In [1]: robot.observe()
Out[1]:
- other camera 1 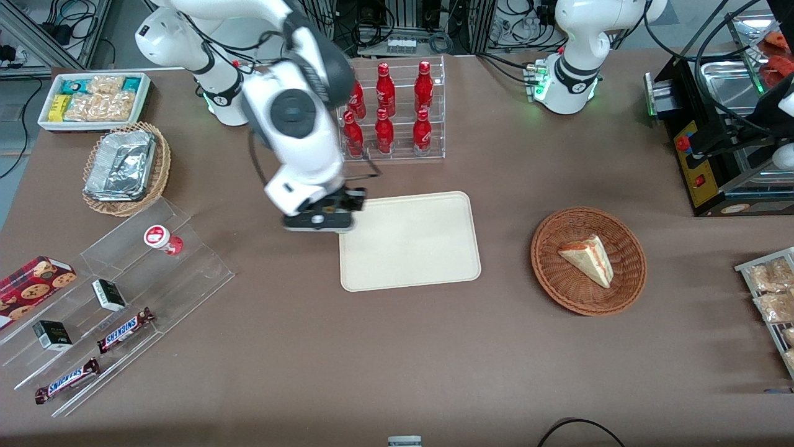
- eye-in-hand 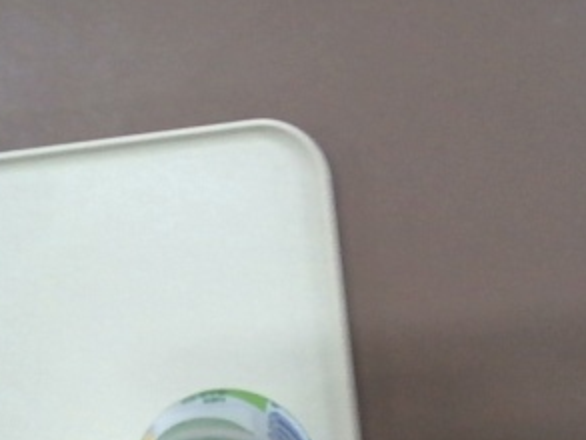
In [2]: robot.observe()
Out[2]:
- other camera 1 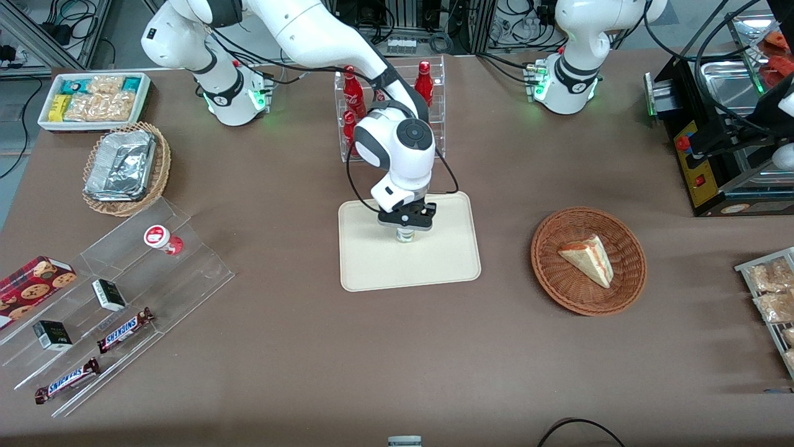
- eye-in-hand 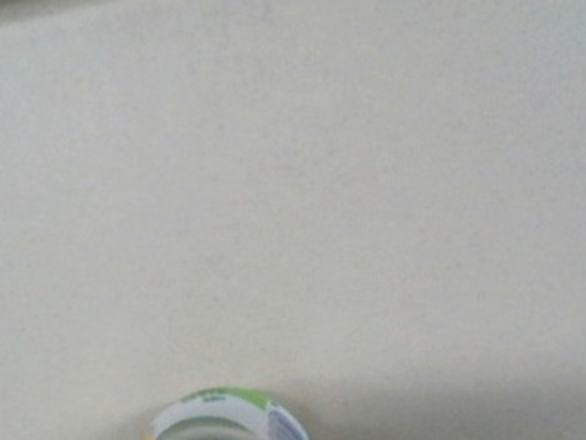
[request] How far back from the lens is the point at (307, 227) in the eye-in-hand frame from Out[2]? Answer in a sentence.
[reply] Measured from the camera, the point at (307, 227) in the eye-in-hand frame from Out[2] is 22.9 centimetres away.
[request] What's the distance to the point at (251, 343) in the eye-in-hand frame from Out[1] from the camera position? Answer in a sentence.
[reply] The point at (251, 343) in the eye-in-hand frame from Out[1] lies at roughly 41.7 centimetres from the camera.
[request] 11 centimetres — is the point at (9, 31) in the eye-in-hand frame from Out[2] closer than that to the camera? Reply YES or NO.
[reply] NO.
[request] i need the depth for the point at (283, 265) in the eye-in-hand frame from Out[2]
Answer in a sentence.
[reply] The depth of the point at (283, 265) in the eye-in-hand frame from Out[2] is 22.7 centimetres.
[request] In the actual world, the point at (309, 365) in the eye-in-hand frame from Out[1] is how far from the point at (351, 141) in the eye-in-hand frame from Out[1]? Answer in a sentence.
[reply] Taking depth into account, the point at (309, 365) in the eye-in-hand frame from Out[1] and the point at (351, 141) in the eye-in-hand frame from Out[1] are 12.3 centimetres apart.
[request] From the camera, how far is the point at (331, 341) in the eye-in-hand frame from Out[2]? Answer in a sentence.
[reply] The point at (331, 341) in the eye-in-hand frame from Out[2] has a depth from the camera of 22.6 centimetres.
